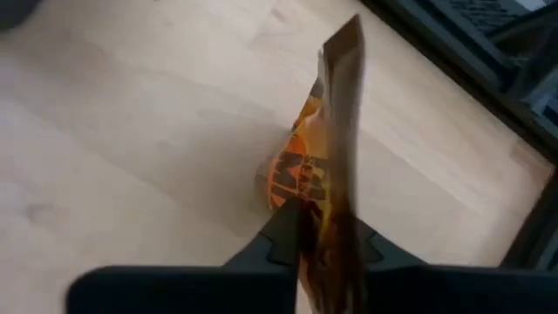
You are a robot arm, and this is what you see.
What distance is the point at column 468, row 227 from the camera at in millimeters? 189 mm
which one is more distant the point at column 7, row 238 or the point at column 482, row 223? The point at column 482, row 223
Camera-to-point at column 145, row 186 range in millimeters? 155 mm
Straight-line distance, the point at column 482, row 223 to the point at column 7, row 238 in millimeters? 282 mm
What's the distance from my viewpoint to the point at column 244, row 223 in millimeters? 165 mm
